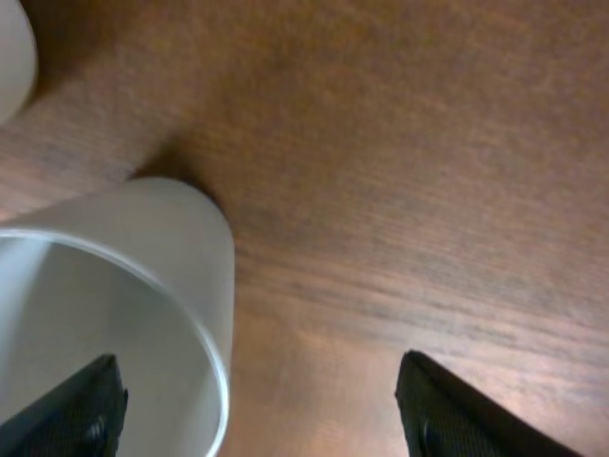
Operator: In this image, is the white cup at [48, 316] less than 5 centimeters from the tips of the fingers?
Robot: No.
